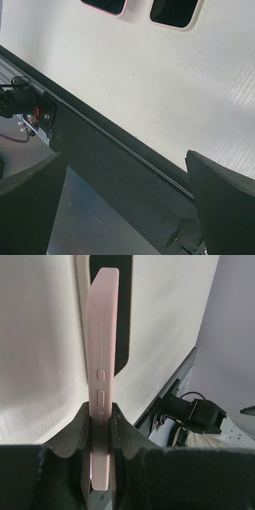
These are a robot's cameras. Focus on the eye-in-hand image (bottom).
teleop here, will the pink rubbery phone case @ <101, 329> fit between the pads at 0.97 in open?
yes
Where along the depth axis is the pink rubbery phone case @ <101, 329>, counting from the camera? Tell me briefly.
The pink rubbery phone case @ <101, 329> appears at a camera distance of 3.4 in.
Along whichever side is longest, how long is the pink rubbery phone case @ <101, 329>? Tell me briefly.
A ruler laid along the pink rubbery phone case @ <101, 329> would read about 4.7 in.
